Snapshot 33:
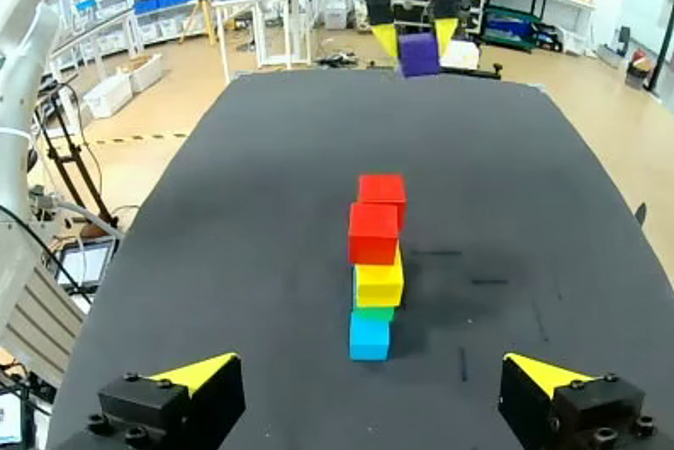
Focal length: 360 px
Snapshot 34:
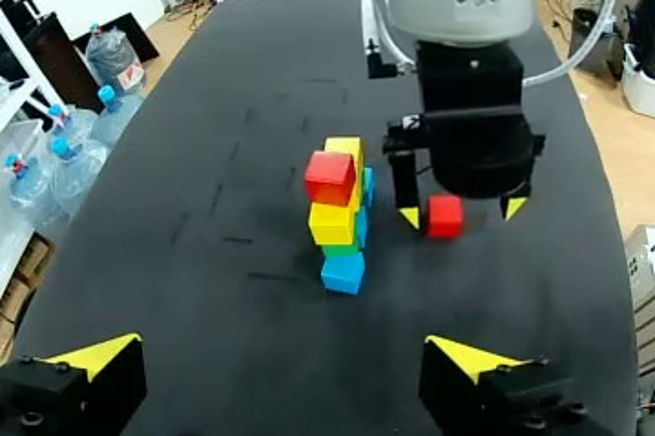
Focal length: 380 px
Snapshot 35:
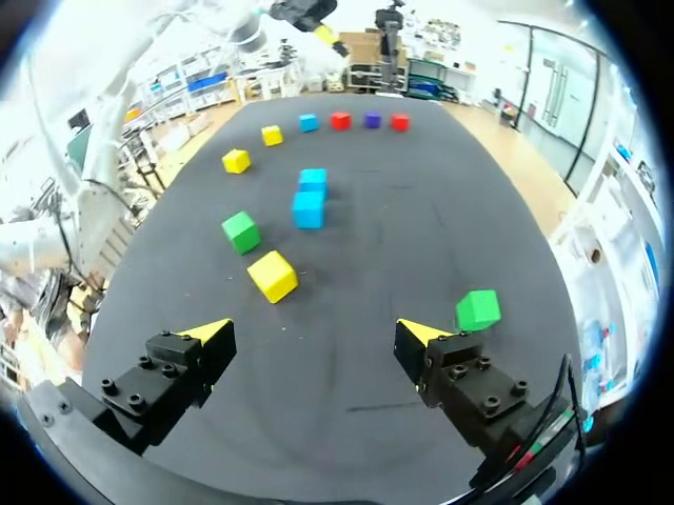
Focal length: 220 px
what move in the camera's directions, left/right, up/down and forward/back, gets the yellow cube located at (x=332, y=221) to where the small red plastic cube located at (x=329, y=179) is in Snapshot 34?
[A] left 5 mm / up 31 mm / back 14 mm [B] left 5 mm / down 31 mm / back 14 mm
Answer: [A]
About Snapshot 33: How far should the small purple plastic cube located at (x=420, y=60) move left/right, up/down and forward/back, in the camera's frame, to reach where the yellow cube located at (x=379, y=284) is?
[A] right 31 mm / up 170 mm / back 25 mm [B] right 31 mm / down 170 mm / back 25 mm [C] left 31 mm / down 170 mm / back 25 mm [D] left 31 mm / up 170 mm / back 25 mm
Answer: [C]
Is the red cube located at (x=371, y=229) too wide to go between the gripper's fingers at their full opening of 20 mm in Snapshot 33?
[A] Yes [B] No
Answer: [A]
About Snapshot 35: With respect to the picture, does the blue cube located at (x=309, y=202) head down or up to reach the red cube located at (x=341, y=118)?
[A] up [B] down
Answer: [A]
